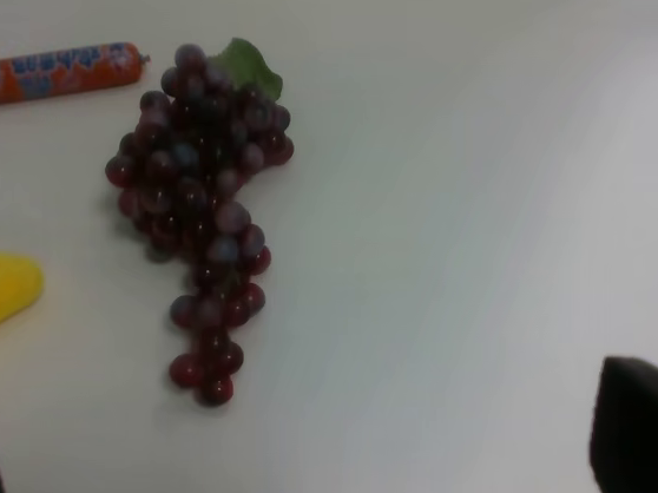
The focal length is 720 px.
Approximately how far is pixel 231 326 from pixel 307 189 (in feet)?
0.342

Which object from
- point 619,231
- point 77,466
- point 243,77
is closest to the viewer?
point 77,466

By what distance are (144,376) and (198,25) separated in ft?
0.867

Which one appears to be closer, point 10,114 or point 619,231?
point 619,231

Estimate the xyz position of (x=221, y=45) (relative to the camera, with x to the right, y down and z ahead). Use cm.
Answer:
(-7.5, -13.9, 50.8)

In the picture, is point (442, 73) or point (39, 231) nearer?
point (39, 231)

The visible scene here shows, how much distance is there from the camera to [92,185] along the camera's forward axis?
44.8cm

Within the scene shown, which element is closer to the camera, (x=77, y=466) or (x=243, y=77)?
(x=77, y=466)

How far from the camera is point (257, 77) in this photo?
470mm

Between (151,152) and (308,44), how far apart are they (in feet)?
0.521

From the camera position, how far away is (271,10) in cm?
52.6

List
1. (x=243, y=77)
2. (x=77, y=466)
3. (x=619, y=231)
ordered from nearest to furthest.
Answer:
(x=77, y=466), (x=619, y=231), (x=243, y=77)

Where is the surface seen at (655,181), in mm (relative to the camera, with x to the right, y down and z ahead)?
(195, -39, 435)

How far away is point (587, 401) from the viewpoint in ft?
1.192

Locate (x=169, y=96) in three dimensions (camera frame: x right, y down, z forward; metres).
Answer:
(-0.094, -0.089, 0.434)

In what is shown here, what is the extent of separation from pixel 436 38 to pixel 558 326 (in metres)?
0.226

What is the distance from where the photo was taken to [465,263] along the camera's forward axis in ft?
1.343

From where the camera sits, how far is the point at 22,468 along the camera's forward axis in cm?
35.7

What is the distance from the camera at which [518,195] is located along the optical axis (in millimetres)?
433

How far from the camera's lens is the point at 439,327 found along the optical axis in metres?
0.389

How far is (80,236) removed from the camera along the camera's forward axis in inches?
16.90

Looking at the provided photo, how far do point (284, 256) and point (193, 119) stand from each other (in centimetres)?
9.6

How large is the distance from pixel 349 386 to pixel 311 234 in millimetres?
97
